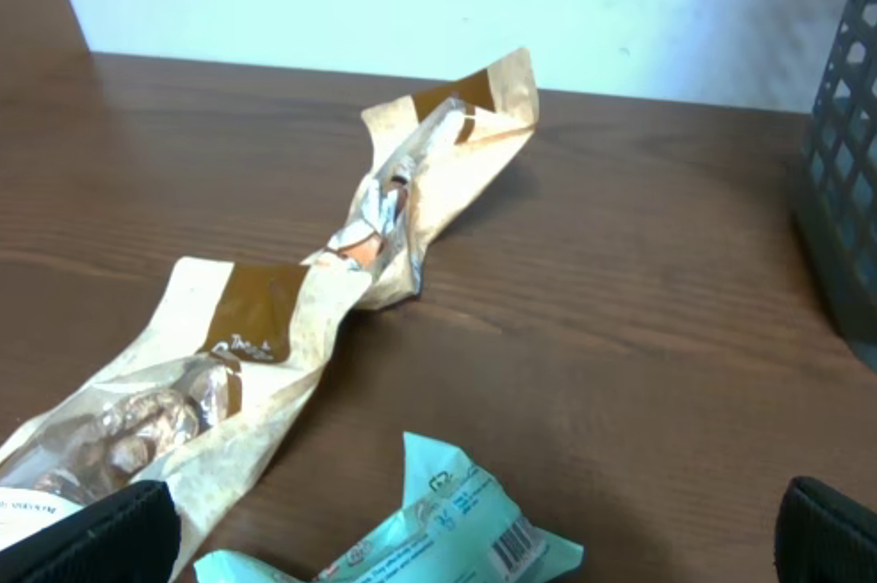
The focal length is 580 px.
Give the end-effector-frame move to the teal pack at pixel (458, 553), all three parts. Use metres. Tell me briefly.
Move 0.004 m to the right, 0.083 m down and 0.065 m forward.
